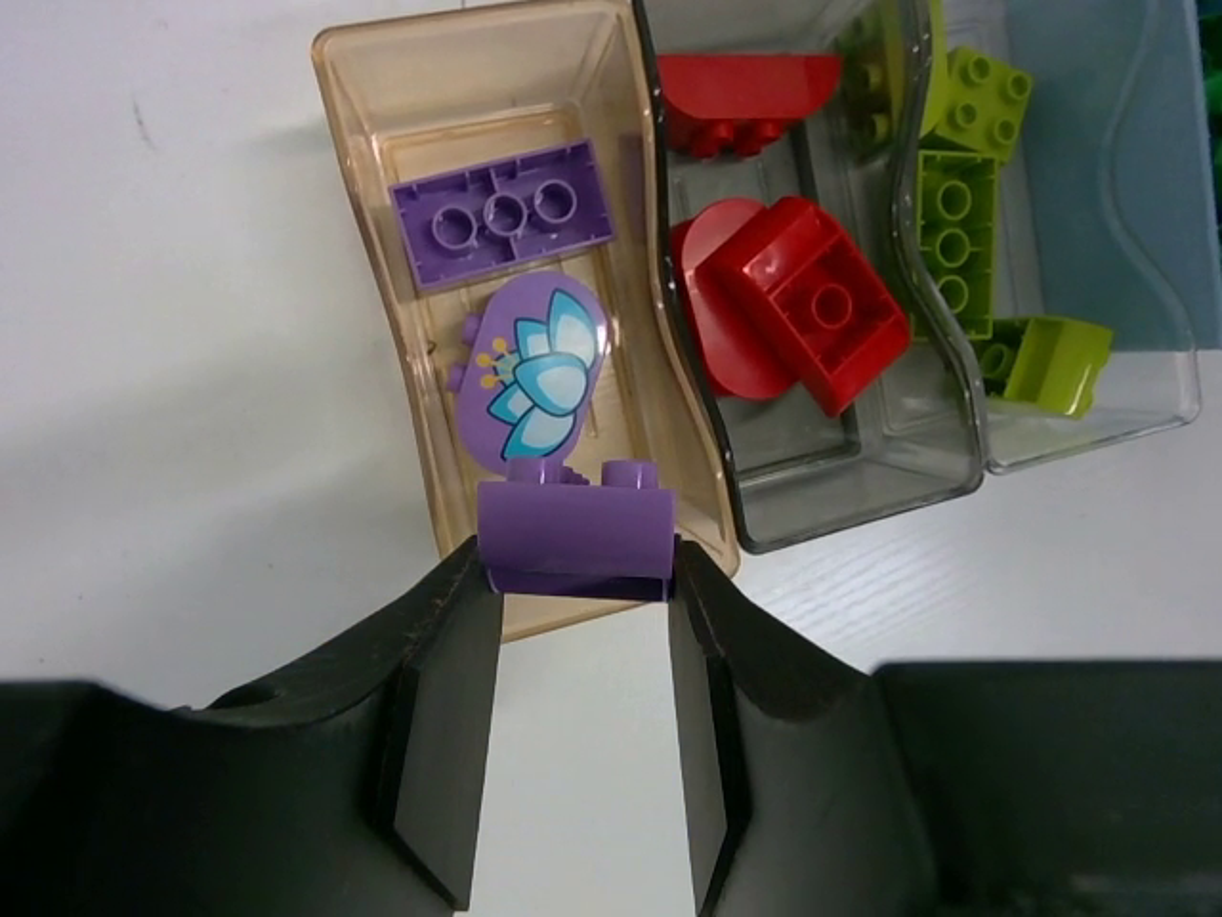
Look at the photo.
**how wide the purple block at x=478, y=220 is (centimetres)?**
about 3.1 centimeters

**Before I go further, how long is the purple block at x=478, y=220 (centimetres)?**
about 6.2 centimeters

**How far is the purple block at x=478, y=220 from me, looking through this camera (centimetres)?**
about 23.2 centimeters

